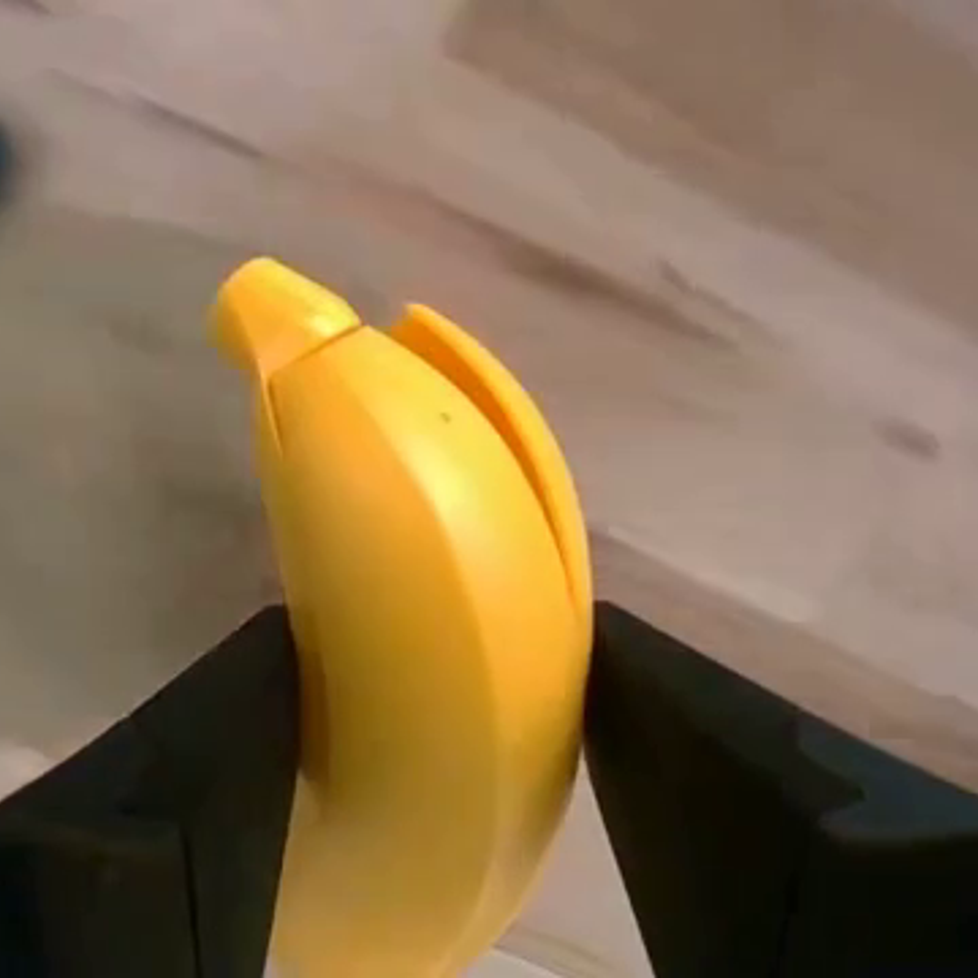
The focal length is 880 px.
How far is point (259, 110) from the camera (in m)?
0.131
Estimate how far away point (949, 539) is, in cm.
15.0
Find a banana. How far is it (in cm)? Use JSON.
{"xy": [411, 463], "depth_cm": 8.4}
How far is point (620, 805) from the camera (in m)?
0.089
